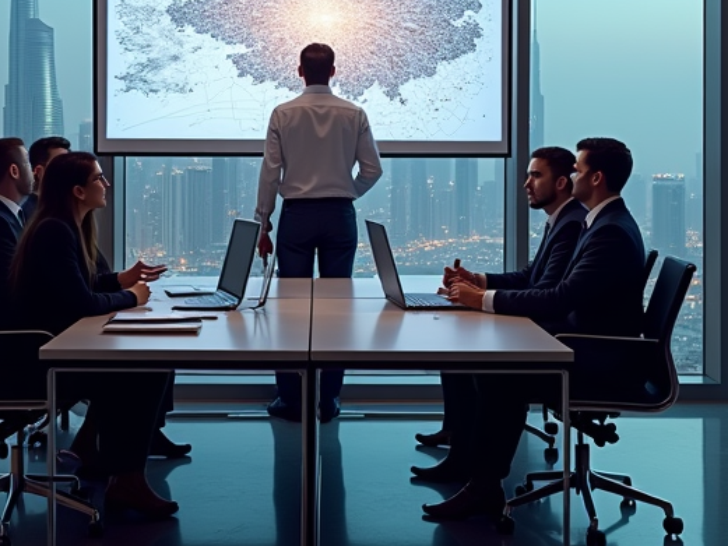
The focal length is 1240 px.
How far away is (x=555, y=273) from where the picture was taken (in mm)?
5061

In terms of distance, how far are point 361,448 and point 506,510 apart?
1.45 m

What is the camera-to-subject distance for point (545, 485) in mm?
4931

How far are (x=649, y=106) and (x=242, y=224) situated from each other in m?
3.88

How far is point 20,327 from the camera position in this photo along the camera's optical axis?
472 cm

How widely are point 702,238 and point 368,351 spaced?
471cm

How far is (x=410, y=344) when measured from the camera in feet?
13.2

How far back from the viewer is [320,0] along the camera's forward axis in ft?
24.7

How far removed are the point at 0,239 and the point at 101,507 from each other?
120cm

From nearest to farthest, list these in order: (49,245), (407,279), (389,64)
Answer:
1. (49,245)
2. (407,279)
3. (389,64)

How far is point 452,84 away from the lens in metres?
7.54

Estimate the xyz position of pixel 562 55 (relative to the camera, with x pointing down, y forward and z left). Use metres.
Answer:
(-1.39, 7.88, -1.27)

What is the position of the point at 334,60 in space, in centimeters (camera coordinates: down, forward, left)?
(-127, 733, 18)

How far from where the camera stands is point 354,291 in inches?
221

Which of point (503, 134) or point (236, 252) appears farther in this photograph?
point (503, 134)

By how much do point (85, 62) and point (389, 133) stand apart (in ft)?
6.47

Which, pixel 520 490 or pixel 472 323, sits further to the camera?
pixel 520 490

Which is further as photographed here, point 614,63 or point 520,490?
point 614,63

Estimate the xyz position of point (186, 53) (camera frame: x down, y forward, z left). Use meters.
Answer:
(-1.34, 7.47, 1.09)

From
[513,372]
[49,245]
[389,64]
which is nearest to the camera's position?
[513,372]

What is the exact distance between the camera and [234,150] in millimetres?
7511

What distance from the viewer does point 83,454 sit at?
18.3 feet

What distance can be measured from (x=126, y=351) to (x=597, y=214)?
200cm
